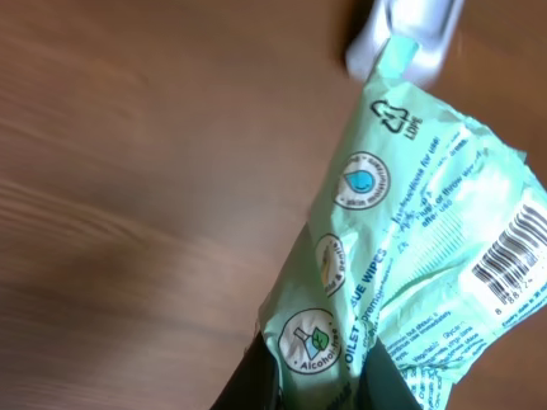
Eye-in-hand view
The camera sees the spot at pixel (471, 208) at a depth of 3.5 inches.
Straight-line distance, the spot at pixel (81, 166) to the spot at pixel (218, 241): 5.1 inches.
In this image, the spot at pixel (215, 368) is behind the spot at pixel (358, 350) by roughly 11.7 inches.
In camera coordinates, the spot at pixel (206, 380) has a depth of 14.5 inches.
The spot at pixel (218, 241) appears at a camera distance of 15.1 inches.
